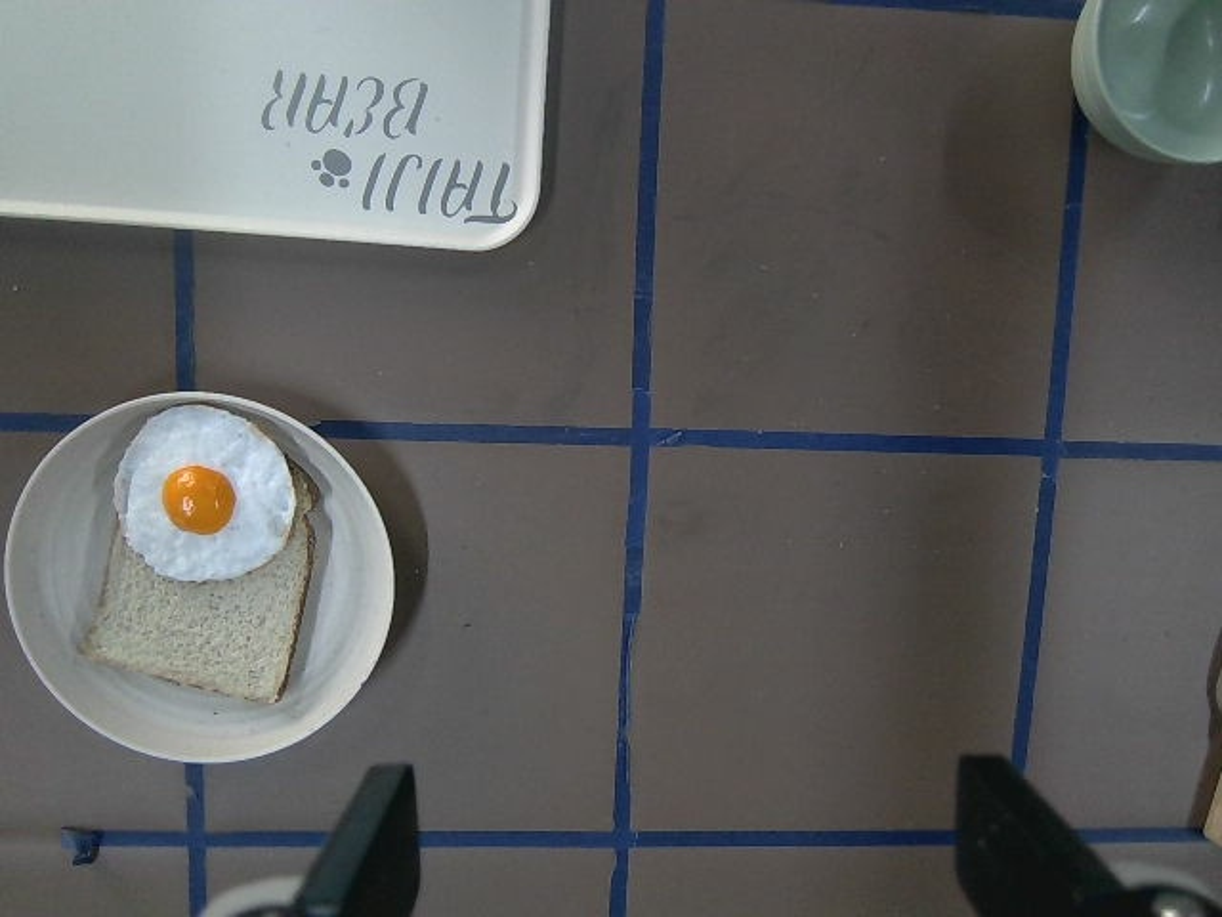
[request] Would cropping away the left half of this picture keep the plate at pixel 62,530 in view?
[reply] No.
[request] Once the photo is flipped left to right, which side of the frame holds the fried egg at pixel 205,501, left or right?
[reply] Right.
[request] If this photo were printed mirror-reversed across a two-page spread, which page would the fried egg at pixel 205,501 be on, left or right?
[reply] Right.
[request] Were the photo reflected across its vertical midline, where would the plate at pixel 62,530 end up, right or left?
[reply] Right.
